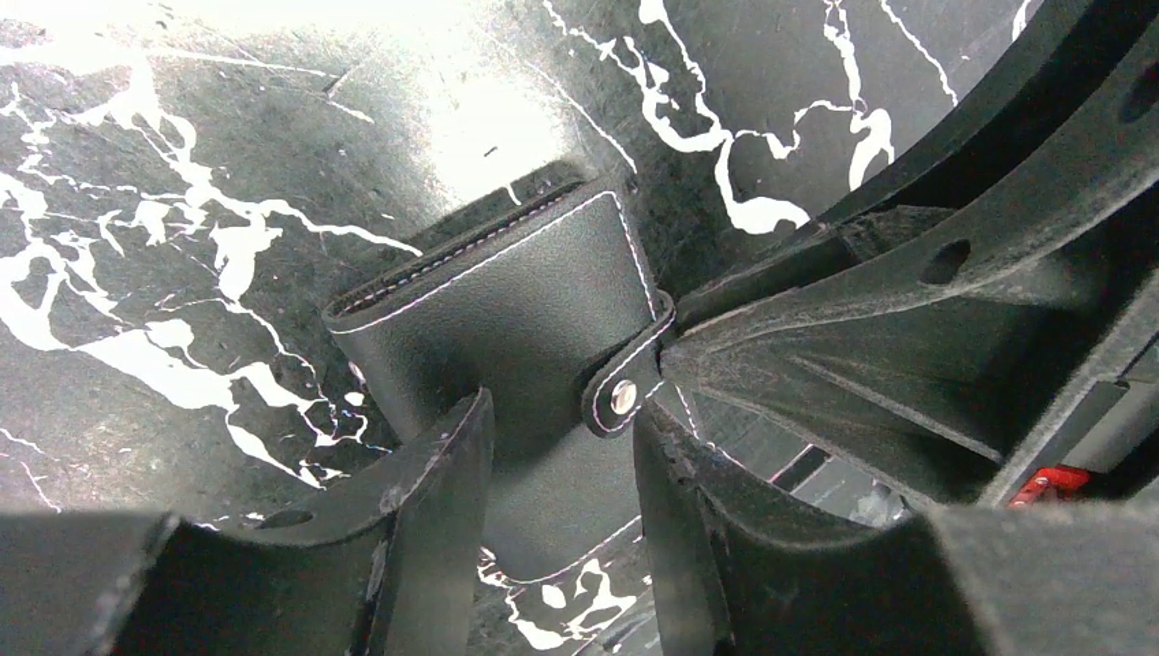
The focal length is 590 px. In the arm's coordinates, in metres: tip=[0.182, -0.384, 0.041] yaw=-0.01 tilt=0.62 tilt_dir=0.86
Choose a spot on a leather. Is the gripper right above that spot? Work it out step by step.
Leather: pixel (509, 313)
Spot straight below the gripper: (548, 391)
Error right in the image ~ -0.010 m
Error up in the image ~ 0.023 m
Image right, in the arm's axes = (cos(yaw), sin(yaw)) = (cos(-0.01), sin(-0.01)) = (1.000, -0.010)
Image up, in the arm's axes = (-sin(yaw), cos(yaw)) = (0.010, 1.000)
Move = error right * image right + error up * image up = -0.010 * (1.000, -0.010) + 0.023 * (0.010, 1.000) = (-0.010, 0.023) m
New position = tip + move = (0.182, -0.384) + (-0.010, 0.023) = (0.172, -0.361) m
Distance to move = sqrt((-0.010)**2 + 0.023**2) = 0.025 m
Lined up (within 0.02 m)? 0.025 >= 0.02, so no
